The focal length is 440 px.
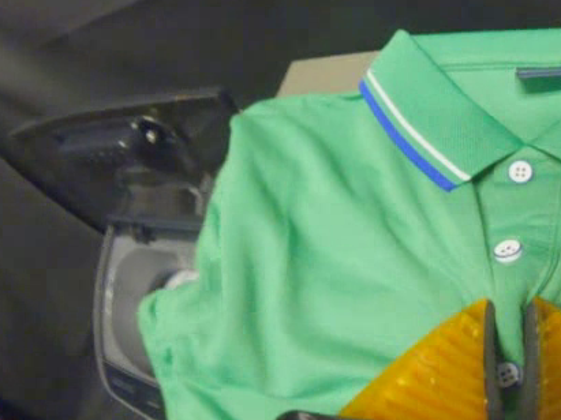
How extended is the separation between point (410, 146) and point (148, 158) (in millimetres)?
326

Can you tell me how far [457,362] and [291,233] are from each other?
94 mm

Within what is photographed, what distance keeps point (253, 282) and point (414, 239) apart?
0.225 feet

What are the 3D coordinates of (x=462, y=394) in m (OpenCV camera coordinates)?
(0.036, 0.052, 0.091)

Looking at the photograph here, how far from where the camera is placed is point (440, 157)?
0.163 metres

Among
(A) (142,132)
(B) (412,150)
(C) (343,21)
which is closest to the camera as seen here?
(B) (412,150)

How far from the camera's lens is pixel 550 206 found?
0.137m

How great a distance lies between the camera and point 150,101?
0.357 m

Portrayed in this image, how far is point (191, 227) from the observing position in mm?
524

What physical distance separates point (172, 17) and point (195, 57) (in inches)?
3.69

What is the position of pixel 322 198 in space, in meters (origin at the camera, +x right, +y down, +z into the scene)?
(0.018, -0.006, 0.183)

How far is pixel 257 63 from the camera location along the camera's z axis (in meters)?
0.671

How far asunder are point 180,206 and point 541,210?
17.03 inches

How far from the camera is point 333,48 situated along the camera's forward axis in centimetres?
61.4

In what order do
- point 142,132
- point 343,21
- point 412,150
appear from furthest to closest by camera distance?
point 343,21
point 142,132
point 412,150

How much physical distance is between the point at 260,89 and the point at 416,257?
622mm

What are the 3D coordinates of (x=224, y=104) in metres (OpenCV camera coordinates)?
(-0.047, -0.086, 0.331)

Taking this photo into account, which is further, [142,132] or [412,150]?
[142,132]

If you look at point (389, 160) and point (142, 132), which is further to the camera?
point (142, 132)

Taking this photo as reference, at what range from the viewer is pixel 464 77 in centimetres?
16.8

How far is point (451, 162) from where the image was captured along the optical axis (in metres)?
0.161

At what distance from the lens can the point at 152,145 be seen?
1.339ft
